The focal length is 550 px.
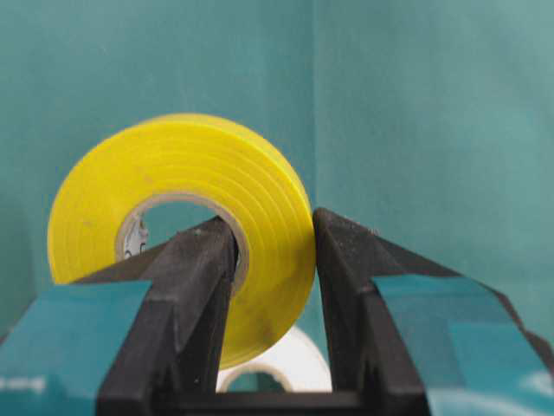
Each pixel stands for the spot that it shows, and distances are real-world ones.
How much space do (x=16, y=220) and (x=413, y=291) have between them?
239mm

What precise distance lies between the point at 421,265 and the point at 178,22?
211 mm

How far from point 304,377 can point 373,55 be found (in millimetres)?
164

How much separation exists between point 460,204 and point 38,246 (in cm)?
21.5

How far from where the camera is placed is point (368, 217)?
281 millimetres

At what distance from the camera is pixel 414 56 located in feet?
0.93

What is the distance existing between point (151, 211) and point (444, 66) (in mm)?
168

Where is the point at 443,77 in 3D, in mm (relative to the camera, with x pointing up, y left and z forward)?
(65, -90, 283)

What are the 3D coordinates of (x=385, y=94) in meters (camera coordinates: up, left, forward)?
(0.057, -0.060, 0.282)

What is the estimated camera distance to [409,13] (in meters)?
0.28

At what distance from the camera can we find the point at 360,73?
282 mm

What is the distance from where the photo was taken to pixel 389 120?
282mm

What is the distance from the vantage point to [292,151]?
28.0cm

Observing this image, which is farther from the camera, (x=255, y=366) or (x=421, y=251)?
(x=421, y=251)

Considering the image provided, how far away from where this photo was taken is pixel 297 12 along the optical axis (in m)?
0.28

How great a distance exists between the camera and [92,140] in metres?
0.28

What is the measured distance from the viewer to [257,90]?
0.28 m

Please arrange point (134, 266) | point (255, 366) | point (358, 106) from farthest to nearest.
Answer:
1. point (358, 106)
2. point (255, 366)
3. point (134, 266)

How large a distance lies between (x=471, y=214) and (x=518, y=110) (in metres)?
0.06

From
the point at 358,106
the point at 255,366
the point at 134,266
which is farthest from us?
the point at 358,106

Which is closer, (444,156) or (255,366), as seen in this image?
(255,366)

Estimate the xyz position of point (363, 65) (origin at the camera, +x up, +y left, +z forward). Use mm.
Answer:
(71, -49, 282)

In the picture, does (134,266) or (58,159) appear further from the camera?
(58,159)
